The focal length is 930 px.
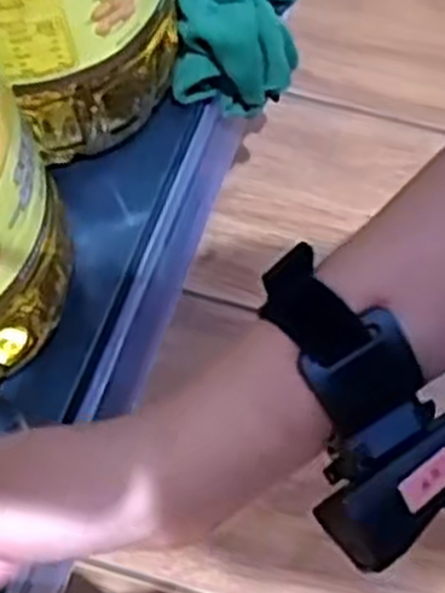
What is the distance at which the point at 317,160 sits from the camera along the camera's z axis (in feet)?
2.460

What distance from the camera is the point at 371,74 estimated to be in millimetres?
790

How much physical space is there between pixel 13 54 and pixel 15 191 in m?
0.096

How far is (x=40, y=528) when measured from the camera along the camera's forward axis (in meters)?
0.292

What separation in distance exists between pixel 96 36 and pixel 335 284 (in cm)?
23.0

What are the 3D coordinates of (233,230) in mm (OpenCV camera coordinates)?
(9, -53, 726)

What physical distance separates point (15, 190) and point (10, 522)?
16.5 cm

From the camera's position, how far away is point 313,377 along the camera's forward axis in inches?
11.94

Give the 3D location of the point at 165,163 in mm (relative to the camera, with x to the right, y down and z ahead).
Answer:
(-35, -83, 578)

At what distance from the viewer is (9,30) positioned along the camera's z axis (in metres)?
0.449

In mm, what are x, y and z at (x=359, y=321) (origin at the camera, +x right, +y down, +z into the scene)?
(45, 8, 306)

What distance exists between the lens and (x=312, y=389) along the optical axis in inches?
11.90

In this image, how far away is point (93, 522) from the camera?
293 millimetres

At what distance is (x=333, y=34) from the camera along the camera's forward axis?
80.9 cm

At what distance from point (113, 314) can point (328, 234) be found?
0.234 meters

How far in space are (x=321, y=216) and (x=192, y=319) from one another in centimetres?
12.9

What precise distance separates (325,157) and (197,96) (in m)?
0.193

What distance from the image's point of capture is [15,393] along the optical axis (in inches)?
20.15
